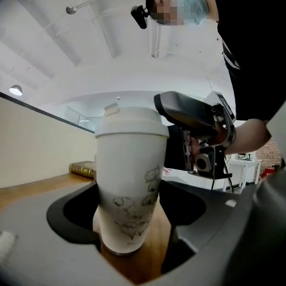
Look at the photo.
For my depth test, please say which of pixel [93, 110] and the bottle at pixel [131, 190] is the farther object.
pixel [93, 110]
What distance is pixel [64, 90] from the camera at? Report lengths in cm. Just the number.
170
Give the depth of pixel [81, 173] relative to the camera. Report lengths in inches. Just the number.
13
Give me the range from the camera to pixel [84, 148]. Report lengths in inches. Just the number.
18
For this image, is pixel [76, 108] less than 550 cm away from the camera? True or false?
true
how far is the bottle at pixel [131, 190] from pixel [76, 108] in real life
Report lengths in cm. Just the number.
422
